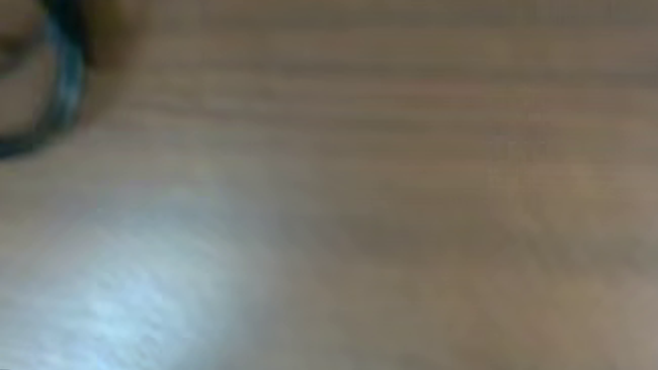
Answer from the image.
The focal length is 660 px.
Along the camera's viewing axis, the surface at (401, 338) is 0.293m out.
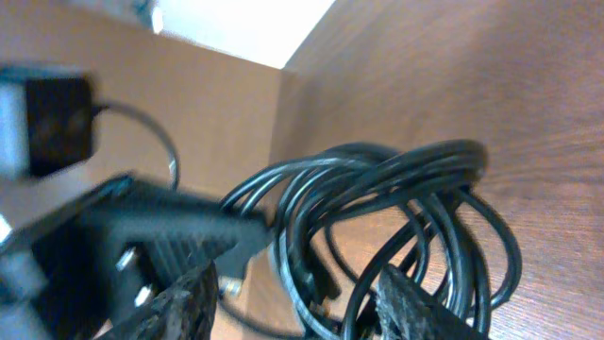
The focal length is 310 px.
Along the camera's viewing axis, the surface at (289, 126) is 0.772m out.
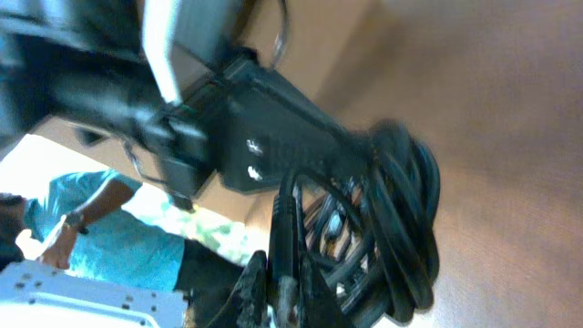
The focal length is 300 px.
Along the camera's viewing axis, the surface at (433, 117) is 0.404m out.
